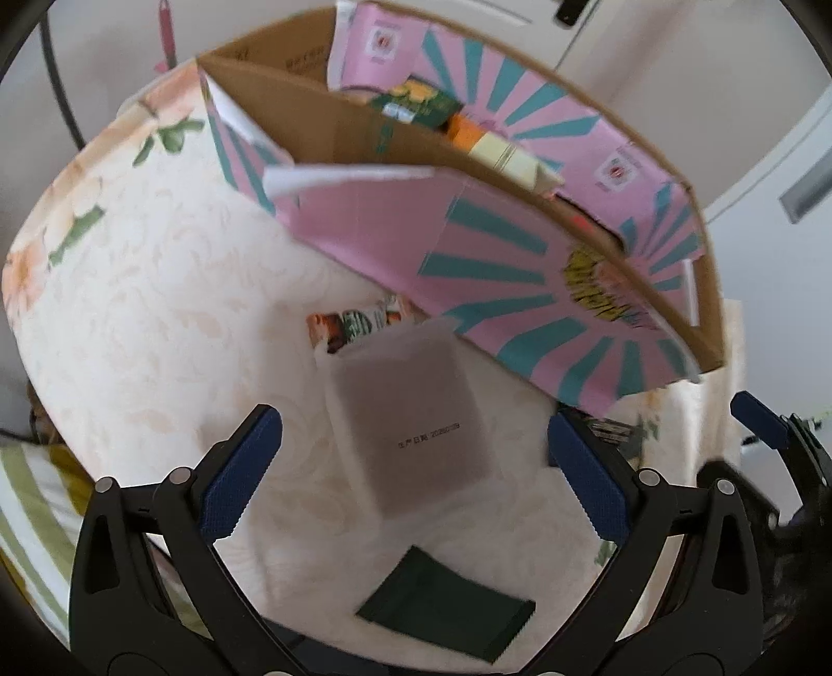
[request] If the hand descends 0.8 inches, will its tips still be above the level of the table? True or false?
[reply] true
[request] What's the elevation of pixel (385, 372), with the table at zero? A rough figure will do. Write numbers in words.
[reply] one inch
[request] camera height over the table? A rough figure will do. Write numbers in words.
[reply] six inches
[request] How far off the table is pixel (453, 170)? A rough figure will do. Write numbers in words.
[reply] four inches
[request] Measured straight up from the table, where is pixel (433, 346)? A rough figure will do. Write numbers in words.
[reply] one inch
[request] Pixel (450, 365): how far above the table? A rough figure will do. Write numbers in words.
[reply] one inch
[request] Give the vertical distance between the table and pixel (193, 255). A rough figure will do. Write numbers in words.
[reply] zero inches
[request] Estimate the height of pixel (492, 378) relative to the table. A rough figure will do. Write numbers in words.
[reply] zero inches
